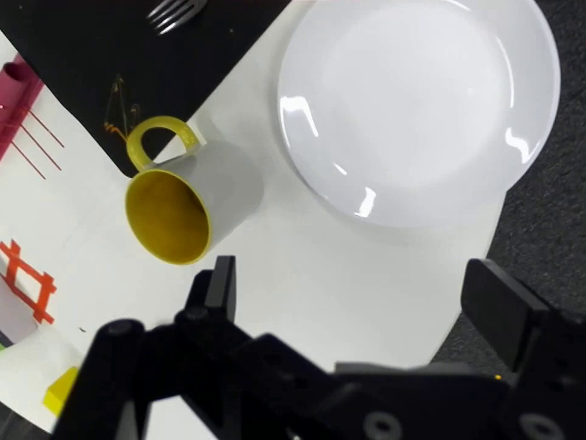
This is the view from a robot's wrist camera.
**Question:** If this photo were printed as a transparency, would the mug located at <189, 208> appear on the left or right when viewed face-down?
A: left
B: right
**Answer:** B

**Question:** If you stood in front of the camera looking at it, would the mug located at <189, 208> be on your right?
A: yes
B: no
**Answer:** A

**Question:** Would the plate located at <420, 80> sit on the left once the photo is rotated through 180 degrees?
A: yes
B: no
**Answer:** A

